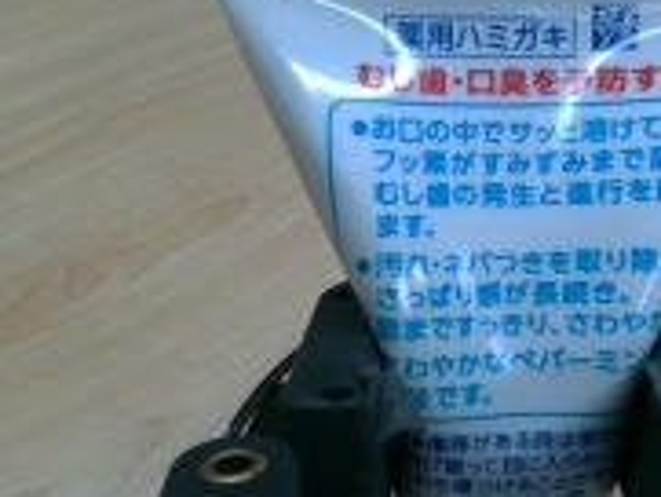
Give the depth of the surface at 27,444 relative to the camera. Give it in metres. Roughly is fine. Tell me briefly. That's 0.21 meters.
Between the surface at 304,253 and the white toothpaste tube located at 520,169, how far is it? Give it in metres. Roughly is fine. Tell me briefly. 0.18 meters or so.
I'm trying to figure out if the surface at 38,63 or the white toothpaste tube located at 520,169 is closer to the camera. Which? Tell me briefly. The white toothpaste tube located at 520,169 is the nearer one.
